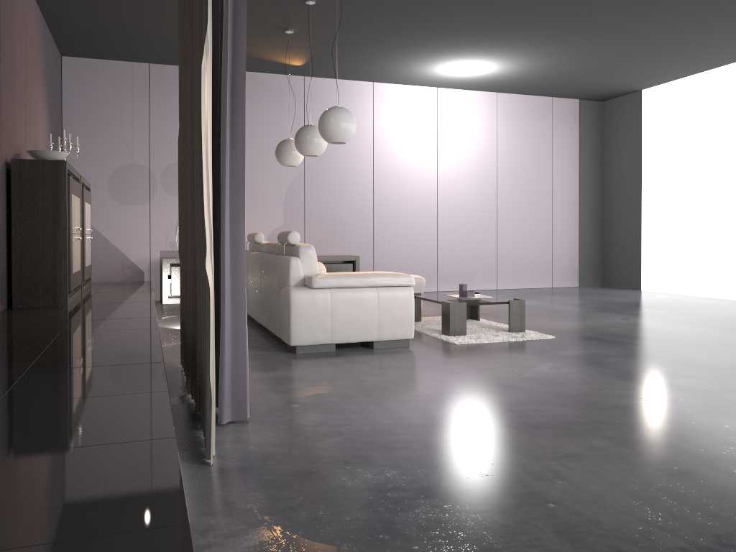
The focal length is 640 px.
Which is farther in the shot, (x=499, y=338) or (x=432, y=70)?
(x=432, y=70)

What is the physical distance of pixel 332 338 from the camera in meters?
4.45

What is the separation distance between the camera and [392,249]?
30.0 feet

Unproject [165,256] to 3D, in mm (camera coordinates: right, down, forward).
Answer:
(-2577, 158, 8107)

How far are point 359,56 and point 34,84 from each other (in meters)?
3.60

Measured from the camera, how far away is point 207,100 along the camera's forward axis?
7.44ft

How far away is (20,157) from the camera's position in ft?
16.8

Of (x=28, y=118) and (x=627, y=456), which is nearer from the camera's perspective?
(x=627, y=456)

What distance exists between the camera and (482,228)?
9615 mm

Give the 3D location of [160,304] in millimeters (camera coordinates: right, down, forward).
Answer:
(-2506, 723, 7695)

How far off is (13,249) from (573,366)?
393 cm

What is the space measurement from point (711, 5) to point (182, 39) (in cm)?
507

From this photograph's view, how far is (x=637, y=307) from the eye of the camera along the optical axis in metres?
7.27

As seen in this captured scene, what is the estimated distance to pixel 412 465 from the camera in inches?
88.6

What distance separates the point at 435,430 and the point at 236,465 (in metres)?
0.84

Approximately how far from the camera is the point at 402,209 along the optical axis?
361 inches

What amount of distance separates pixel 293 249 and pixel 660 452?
3.01 meters

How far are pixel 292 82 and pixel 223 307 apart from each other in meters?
6.45

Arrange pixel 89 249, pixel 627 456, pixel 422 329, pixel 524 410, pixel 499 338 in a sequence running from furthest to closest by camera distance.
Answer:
pixel 89 249 → pixel 422 329 → pixel 499 338 → pixel 524 410 → pixel 627 456

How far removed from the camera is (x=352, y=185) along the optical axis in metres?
8.92

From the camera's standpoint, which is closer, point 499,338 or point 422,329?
point 499,338

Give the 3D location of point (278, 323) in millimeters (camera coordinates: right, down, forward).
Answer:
(-659, 584, 4688)

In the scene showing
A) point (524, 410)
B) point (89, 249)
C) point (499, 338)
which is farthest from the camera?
point (89, 249)
